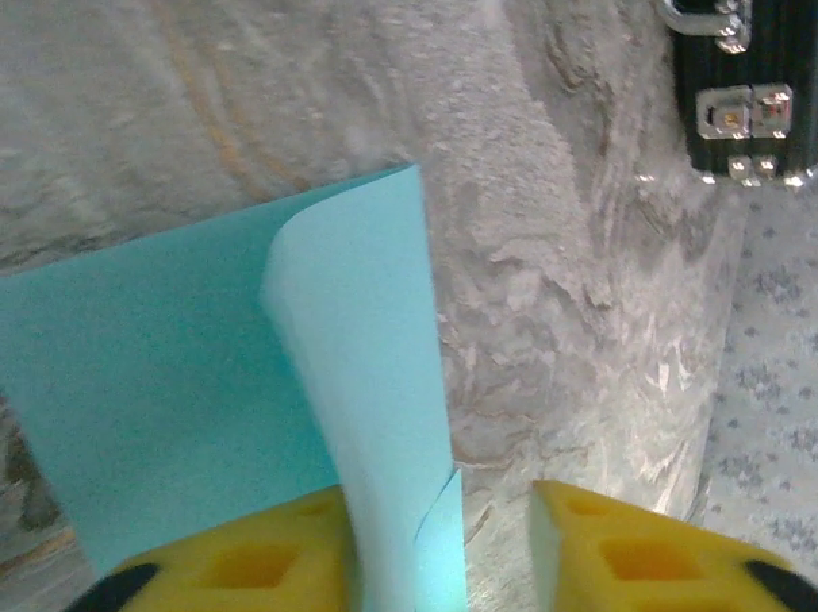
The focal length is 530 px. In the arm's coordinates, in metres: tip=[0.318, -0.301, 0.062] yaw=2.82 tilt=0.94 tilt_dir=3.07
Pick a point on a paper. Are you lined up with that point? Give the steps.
Paper: pixel (154, 391)
Spot straight below the gripper: (289, 438)
Offset right in the image ≈ -0.027 m
Offset up in the image ≈ 0.021 m
Image right, in the arm's axes = (cos(yaw), sin(yaw)) = (cos(2.82), sin(2.82)) = (-0.949, 0.316)
Image up, in the arm's axes = (-sin(yaw), cos(yaw)) = (-0.316, -0.949)
Move = offset right · image right + offset up · image up = -0.027 · (-0.949, 0.316) + 0.021 · (-0.316, -0.949) = (0.019, -0.028) m
Goal = tip + move = (0.318, -0.301) + (0.019, -0.028) = (0.337, -0.329) m
Distance to move = √(0.019² + (-0.028)²) = 0.034 m
Lined up (within 0.02 m)? 0.034 ≥ 0.02, so no
